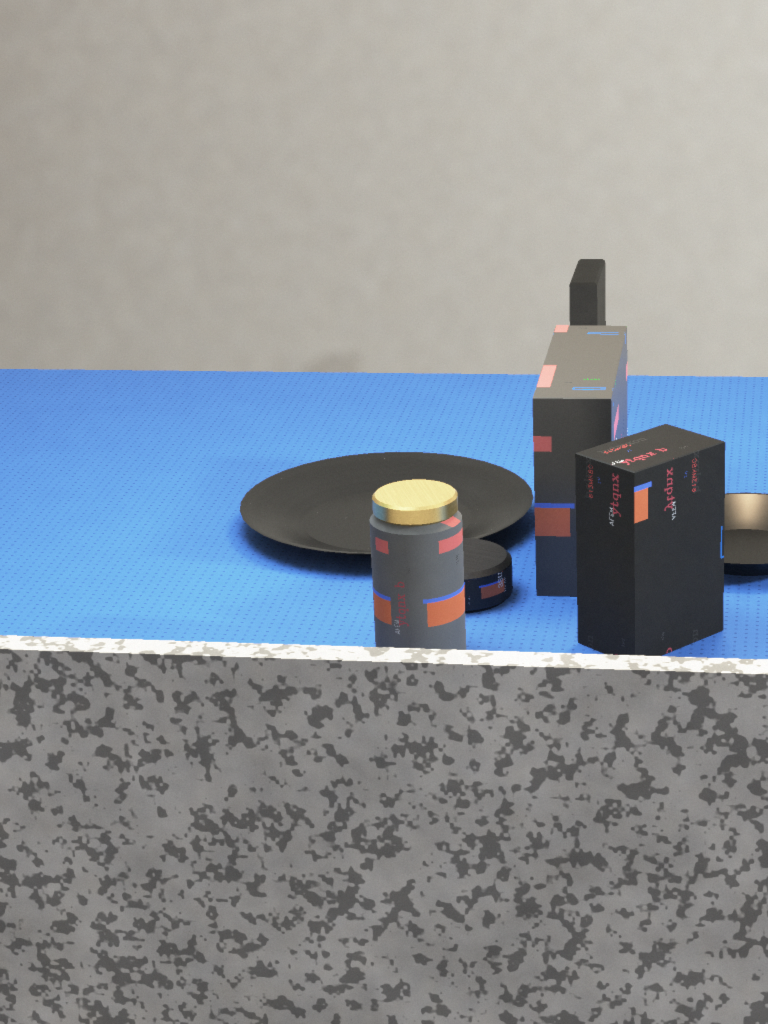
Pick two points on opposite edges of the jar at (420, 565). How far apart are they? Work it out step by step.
Actual size ~ 6.8 cm
Edges: (372, 567), (463, 564)
Apparent size = sqrt((463 - 372)**2 + (567 - 564)**2) = 91 px
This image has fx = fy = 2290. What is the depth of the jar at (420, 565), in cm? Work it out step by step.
Depth = focal length * actual size / apparent size = 2290 * 6.8 / 91 = 171.1 cm
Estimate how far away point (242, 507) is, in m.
2.015
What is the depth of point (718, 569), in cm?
175.4
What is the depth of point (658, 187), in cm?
436.6
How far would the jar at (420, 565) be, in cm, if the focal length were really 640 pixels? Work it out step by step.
Depth = focal length * actual size / apparent size = 640 * 6.8 / 91 = 47.8 cm
